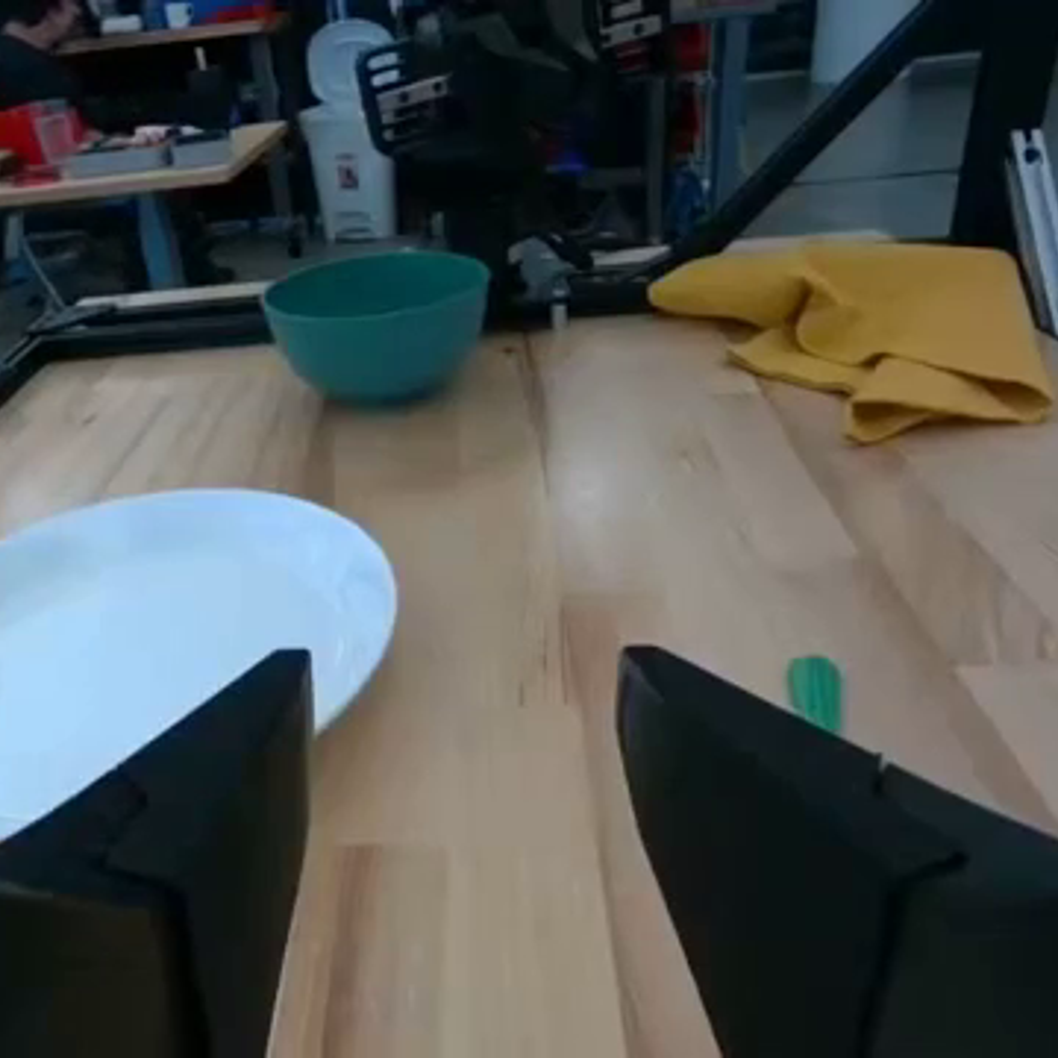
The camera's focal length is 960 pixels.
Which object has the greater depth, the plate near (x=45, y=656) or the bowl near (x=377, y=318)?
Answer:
the bowl
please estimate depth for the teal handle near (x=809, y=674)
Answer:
0.355 meters
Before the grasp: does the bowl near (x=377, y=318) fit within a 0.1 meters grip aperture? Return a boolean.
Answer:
false
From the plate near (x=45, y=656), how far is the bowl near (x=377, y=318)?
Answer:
0.287 meters
